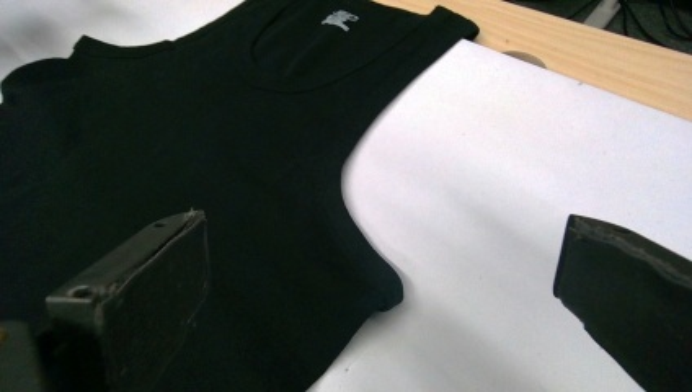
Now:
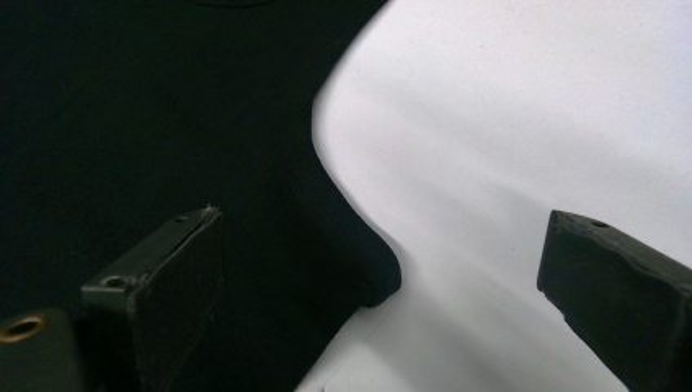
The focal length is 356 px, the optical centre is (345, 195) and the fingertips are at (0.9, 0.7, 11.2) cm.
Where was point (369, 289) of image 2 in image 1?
[380, 298]
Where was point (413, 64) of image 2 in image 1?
[414, 144]
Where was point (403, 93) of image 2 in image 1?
[407, 165]
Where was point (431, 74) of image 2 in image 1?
[427, 152]
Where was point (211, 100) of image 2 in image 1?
[266, 161]
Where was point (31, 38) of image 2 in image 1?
[126, 106]
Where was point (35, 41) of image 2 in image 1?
[129, 108]
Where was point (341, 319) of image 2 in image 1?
[358, 321]
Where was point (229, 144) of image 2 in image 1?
[280, 195]
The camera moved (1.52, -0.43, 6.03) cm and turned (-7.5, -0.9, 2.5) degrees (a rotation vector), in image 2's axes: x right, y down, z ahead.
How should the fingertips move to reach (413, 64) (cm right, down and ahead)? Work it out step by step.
Match in image 1: (414, 144)
Lens distortion: small
With the camera's turn undone = (414, 144) rotated by (7.5, 0.9, -2.5) degrees = (418, 92)
Parallax in y = 92 - 64 = 28 px
Pixels from centre = 92 - 195 = -103 px
Depth = (focal length × move down - pixels from centre × move ahead) / parallax = (356 × (-0.43) - (-103) × 6.03) / 28 = (-153.08 - (-621.09)) / 28 = 468.01 / 28 = 16.7 cm
Right of the camera = (x - centre x) × depth / focal length = (413 - 345) × 16.7 / 356 = 3.2 cm
Down from the camera = (y - centre y) × depth / focal length = (64 - 195) × 16.7 / 356 = -6.1 cm
Offset = (right, down, depth) - fingertips = (3.2, -6.1, 16.7) - (0.9, 0.7, 11.2) = (2.3, -6.8, 5.5) cm
Between the fingers? no
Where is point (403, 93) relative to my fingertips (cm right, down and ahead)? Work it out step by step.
Match in image 1: (407, 165)
Lens distortion: small
With the camera's turn undone = (407, 165) rotated by (7.5, 0.9, -2.5) degrees = (412, 114)
Parallax in y = 114 - 93 = 21 px
Pixels from centre = 114 - 195 = -81 px
Depth = (focal length × move down - pixels from centre × move ahead) / parallax = (356 × (-0.43) - (-81) × 6.03) / 21 = (-153.08 - (-488.43)) / 21 = 335.35 / 21 = 16.0 cm
Right of the camera = (x - centre x) × depth / focal length = (403 - 345) × 16.0 / 356 = 2.6 cm
Down from the camera = (y - centre y) × depth / focal length = (93 - 195) × 16.0 / 356 = -4.6 cm
Offset = (right, down, depth) - fingertips = (2.6, -4.6, 16.0) - (0.9, 0.7, 11.2) = (1.7, -5.3, 4.8) cm
Between the fingers? no
